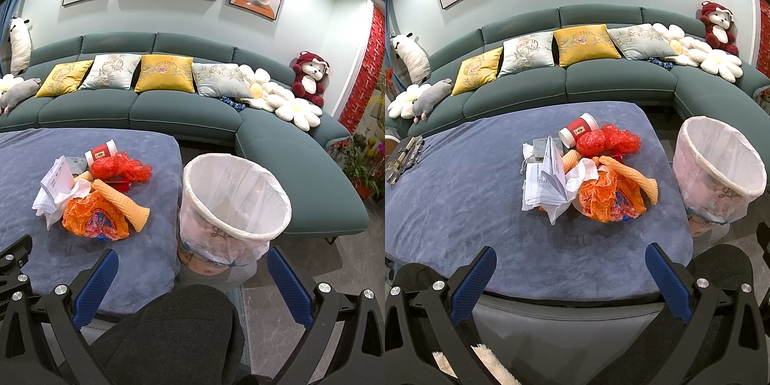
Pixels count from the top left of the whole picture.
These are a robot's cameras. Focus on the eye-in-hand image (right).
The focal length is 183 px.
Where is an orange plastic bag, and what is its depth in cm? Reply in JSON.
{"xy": [606, 198], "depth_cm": 27.2}
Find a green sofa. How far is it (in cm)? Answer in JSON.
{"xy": [598, 83], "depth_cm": 89.8}
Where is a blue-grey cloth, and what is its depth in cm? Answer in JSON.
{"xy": [464, 192], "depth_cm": 42.6}
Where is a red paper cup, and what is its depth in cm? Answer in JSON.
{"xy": [579, 128], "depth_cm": 42.1}
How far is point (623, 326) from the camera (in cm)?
21.1
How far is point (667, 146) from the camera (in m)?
1.015
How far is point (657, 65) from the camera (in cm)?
90.0
